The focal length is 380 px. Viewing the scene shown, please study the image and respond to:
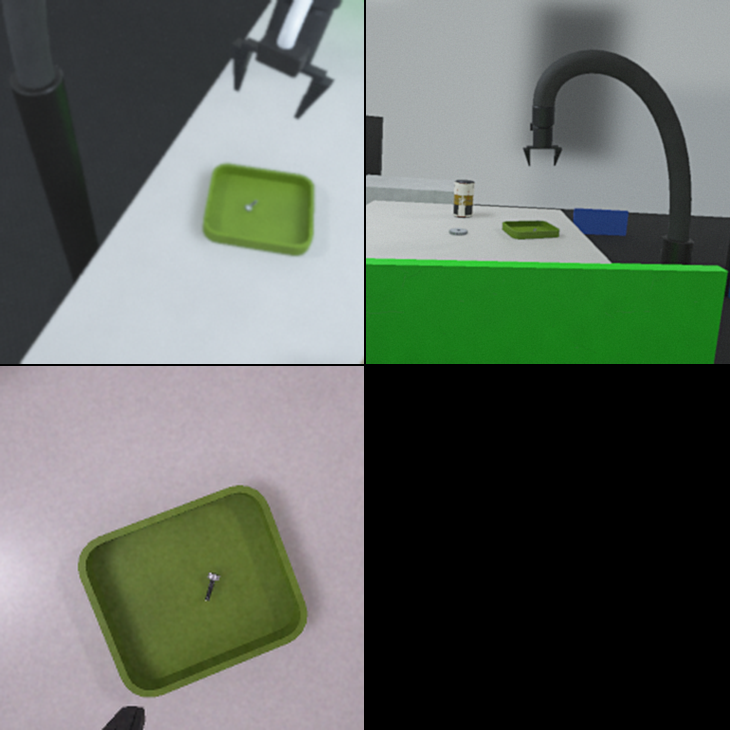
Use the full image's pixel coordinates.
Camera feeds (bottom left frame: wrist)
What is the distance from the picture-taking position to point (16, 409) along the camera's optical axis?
0.983ft

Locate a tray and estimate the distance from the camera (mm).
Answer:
(173, 582), 304 mm

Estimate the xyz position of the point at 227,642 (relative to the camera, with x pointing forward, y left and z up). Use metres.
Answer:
(0.307, -0.039, -0.076)

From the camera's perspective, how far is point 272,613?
30.4 cm

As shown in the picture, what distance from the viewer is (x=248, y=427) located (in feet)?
0.967

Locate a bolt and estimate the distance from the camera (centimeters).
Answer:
[212,582], 29.7 centimeters

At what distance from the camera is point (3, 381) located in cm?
29.8

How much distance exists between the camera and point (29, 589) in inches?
12.26

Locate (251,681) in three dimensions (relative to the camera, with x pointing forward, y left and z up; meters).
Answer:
(0.312, -0.059, -0.110)

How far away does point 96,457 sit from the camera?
0.301 m

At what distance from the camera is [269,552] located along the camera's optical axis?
30.0cm

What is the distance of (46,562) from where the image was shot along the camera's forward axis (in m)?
0.309
